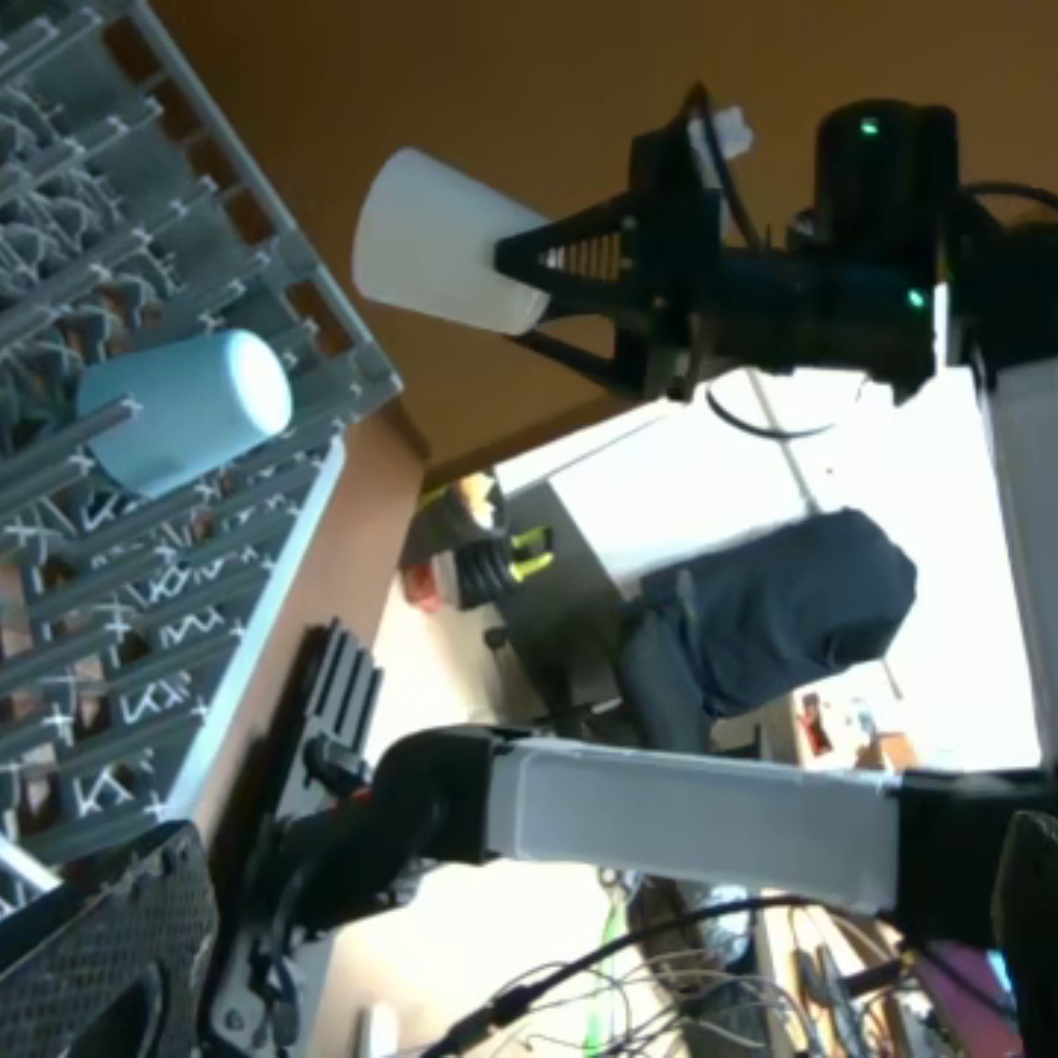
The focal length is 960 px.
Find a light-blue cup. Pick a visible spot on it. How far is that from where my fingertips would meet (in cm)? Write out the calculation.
Where the fingertips would meet: at (601, 869), depth ≈ 9.5 cm
Light-blue cup: at (207, 383), depth ≈ 47.9 cm
Ahead = object depth - fingertip depth = 47.9 - 9.5 = 38.4 cm
Right of the fingertips ≈ -20.2 cm
Down from the fingertips ≈ -10.8 cm
Straight-line distance = √(ahead² + right² + down²) = √(38.4² + (-20.2)² + (-10.8)²) = 44.7 cm
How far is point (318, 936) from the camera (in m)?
0.52
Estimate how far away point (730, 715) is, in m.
3.00
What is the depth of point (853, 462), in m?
3.34
